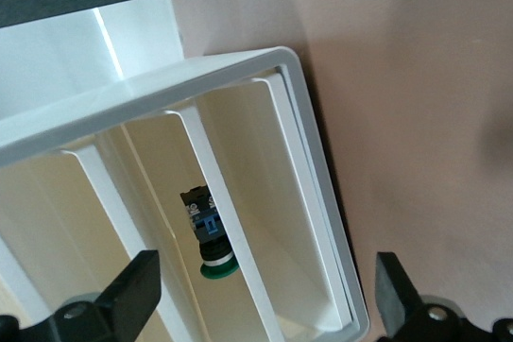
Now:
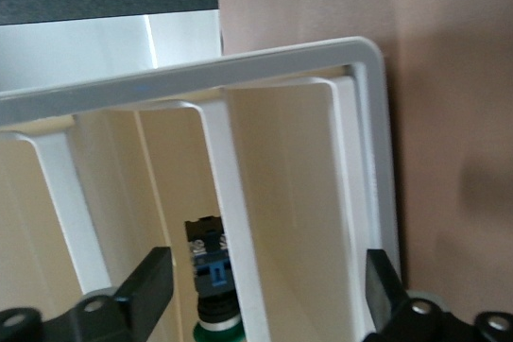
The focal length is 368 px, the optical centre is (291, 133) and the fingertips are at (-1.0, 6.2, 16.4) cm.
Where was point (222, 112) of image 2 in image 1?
[195, 114]
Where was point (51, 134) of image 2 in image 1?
[85, 147]
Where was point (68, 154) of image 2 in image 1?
[99, 158]
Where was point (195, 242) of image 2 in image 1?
[190, 205]
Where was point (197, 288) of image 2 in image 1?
[198, 237]
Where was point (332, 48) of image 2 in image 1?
[263, 57]
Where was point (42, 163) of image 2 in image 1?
[83, 167]
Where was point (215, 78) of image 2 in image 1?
[187, 92]
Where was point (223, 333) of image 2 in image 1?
[222, 265]
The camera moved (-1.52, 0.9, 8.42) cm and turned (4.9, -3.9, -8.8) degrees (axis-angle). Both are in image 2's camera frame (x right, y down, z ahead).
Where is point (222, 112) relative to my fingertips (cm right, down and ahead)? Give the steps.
In image 1: (195, 114)
Lens distortion: small
With the camera's turn undone = (195, 114) rotated by (-4.9, 3.9, 8.8) degrees = (223, 133)
Disparity in y = 133 - 112 = 21 px
Pixels from centre = 133 - 133 = 0 px
Depth = (focal length × move down - pixels from centre × move ahead) / disparity = (368 × 0.9 - 0 × 8.42) / 21 = (331.2 - 0) / 21 = 331.2 / 21 = 15.8 cm
Right of the camera = (x - centre x) × depth / focal length = (222 - 291) × 15.8 / 368 = -3.0 cm
Down from the camera = (y - centre y) × depth / focal length = (112 - 133) × 15.8 / 368 = -0.9 cm
From the fingertips = (right, down, depth) - fingertips = (-3.0, -0.9, 15.8) - (-1.0, 6.2, 16.4) = (-2.0, -7.1, -0.6) cm
Is that point where the fingertips would close? no
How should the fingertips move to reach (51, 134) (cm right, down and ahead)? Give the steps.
In image 1: (85, 147)
Lens distortion: small
With the camera's turn undone = (85, 147) rotated by (-4.9, 3.9, 8.8) degrees = (114, 149)
Disparity in x = 114 - 51 = 63 px
Pixels from centre = 114 - 291 = -177 px
Depth = (focal length × move right - pixels from centre × move ahead) / disparity = (368 × (-1.52) - (-177) × 8.42) / 63 = (-559.36 - (-1490.34)) / 63 = 930.98 / 63 = 14.8 cm
Right of the camera ≈ -9.8 cm
Down from the camera ≈ 0.0 cm
From the fingertips = (right, down, depth) - fingertips = (-9.8, 0.0, 14.8) - (-1.0, 6.2, 16.4) = (-8.8, -6.2, -1.6) cm
Is that point where the fingertips would close? no
